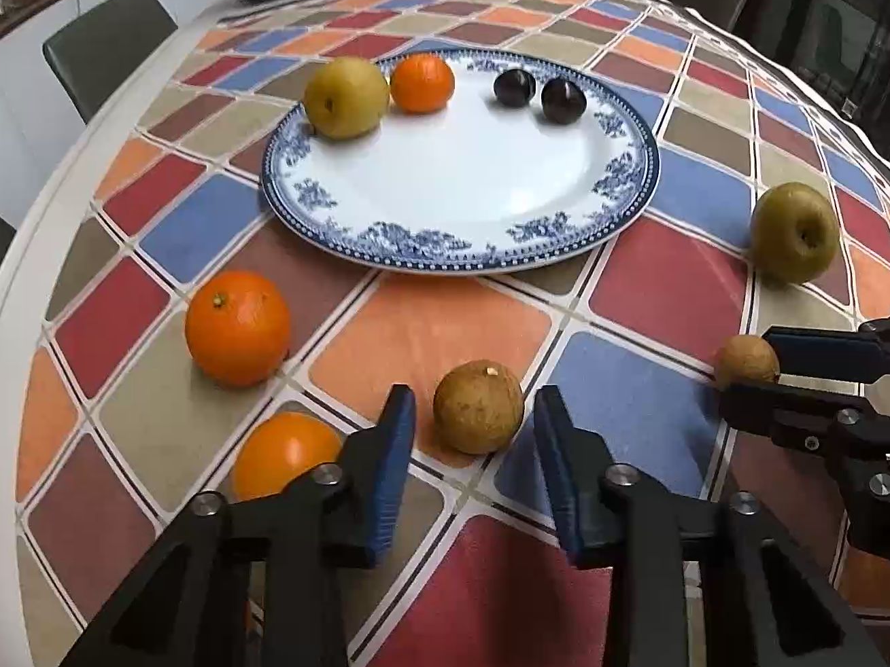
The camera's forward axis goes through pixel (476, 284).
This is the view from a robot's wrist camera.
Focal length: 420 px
Please state where the yellow-green pear is relative to the camera as three numbers (x, y, z) in cm, using axes x right, y down, z forward. -> [-6.7, -10.2, 19.6]
